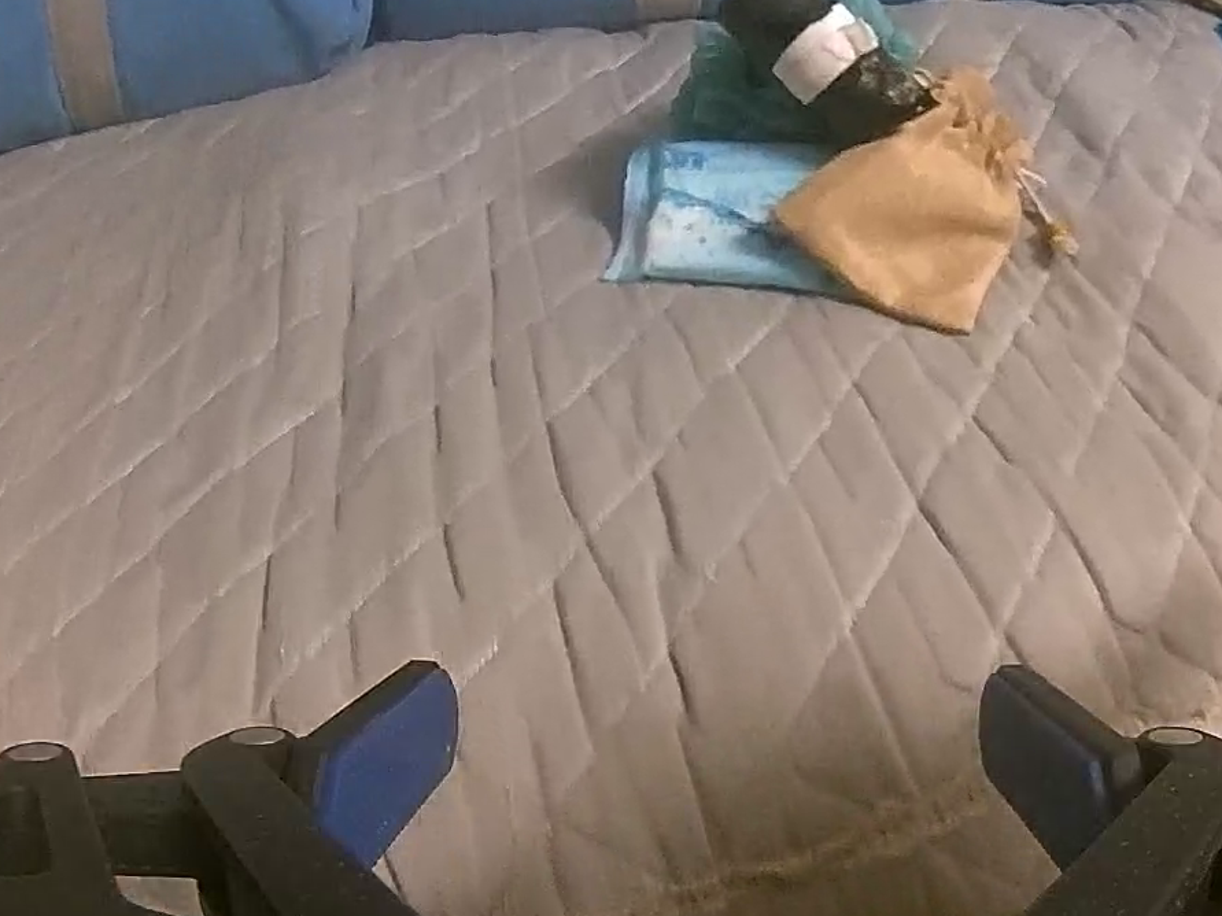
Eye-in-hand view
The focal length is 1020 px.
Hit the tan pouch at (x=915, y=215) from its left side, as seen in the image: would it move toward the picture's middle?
no
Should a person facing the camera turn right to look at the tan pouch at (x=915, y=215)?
no
